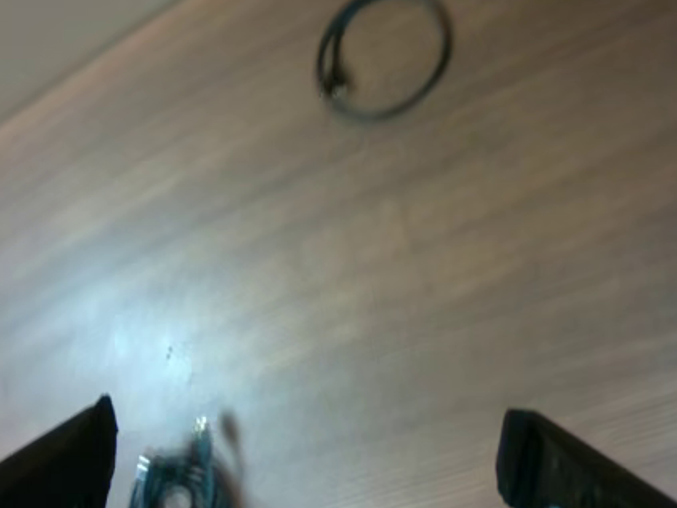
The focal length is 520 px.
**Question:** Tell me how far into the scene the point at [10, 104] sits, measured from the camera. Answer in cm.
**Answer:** 56.9 cm

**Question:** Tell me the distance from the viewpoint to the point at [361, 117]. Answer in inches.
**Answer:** 18.4 in

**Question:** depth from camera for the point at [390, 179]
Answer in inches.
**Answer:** 17.9 in

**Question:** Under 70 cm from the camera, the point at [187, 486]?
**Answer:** yep

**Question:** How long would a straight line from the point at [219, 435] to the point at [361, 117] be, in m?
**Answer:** 0.323 m

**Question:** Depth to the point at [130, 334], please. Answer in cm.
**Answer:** 51.9 cm

